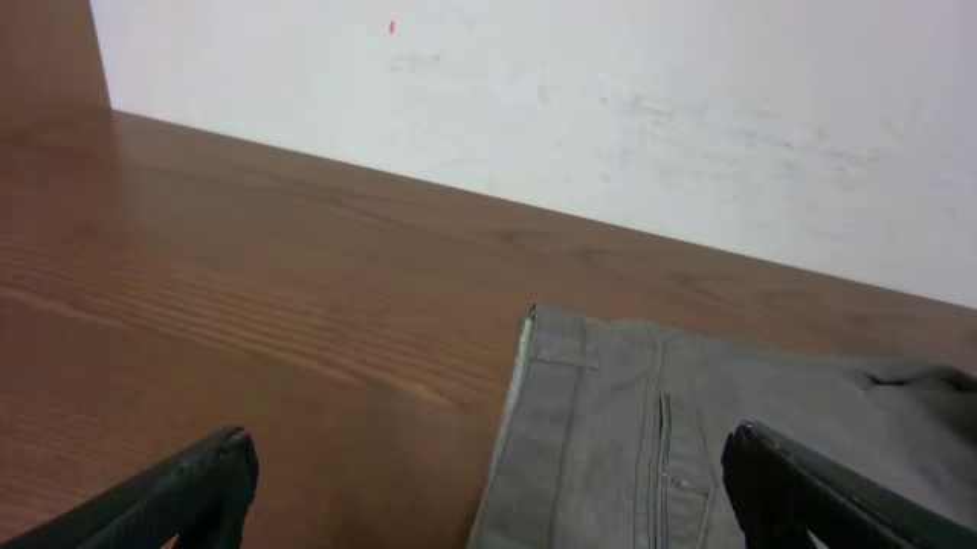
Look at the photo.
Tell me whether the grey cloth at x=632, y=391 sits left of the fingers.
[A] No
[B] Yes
A
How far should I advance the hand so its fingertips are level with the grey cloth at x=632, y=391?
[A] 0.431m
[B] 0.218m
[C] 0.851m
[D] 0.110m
B
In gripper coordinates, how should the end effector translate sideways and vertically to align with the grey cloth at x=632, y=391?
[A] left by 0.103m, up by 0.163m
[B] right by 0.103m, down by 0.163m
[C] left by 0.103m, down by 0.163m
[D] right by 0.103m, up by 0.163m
B
